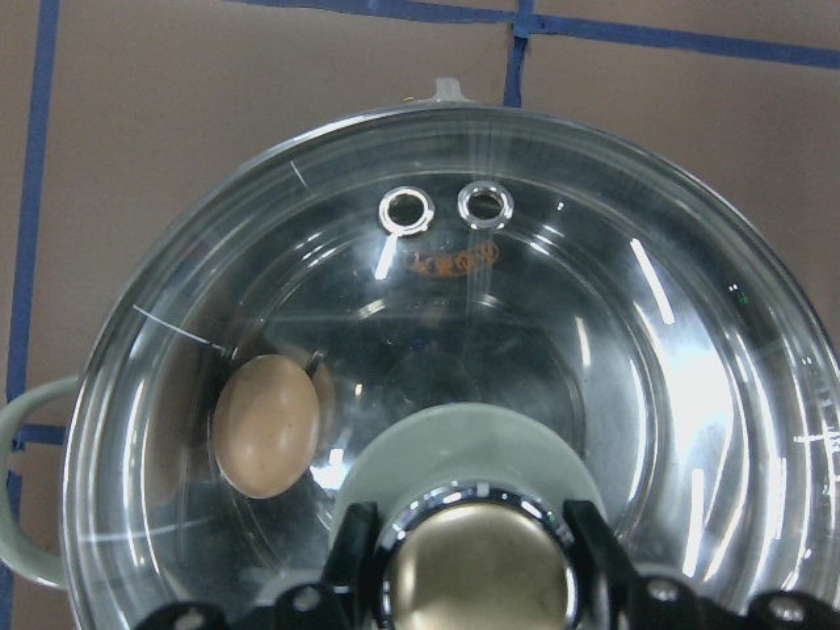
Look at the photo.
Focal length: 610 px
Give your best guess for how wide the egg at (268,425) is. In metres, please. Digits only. 0.043
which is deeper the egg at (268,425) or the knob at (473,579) egg
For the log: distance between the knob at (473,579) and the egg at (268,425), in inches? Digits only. 5.5
